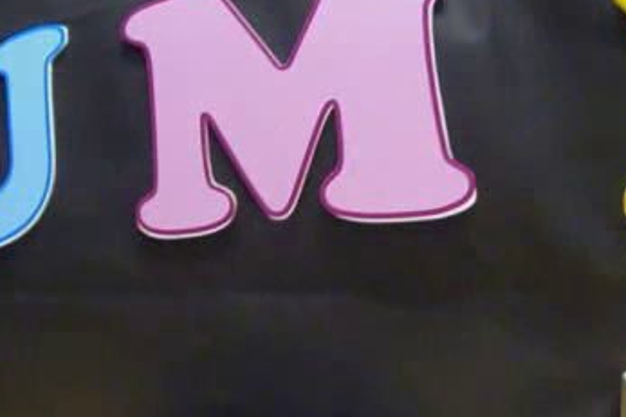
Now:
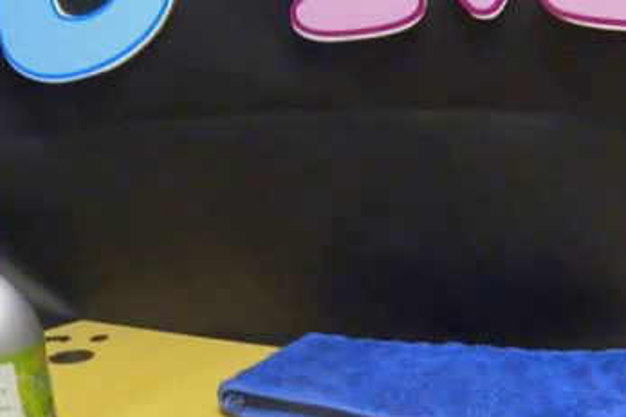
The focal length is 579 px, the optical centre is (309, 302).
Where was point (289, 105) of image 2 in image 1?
[136, 285]
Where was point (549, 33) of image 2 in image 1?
[330, 226]
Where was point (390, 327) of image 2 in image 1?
out of view
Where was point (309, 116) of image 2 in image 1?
[151, 294]
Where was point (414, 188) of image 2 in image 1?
[231, 353]
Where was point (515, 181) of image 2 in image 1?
[307, 346]
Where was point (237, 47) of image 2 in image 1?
[98, 237]
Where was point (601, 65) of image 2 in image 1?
[374, 249]
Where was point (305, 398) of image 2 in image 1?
out of view
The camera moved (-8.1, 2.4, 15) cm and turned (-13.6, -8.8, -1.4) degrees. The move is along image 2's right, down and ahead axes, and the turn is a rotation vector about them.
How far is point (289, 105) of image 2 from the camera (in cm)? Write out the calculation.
In image 1: (136, 285)
Lens distortion: too large to triangulate
Estimated depth ≈ 51.9 cm
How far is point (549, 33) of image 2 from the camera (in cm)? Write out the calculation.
In image 1: (330, 226)
Lens distortion: too large to triangulate
Estimated depth ≈ 39.3 cm
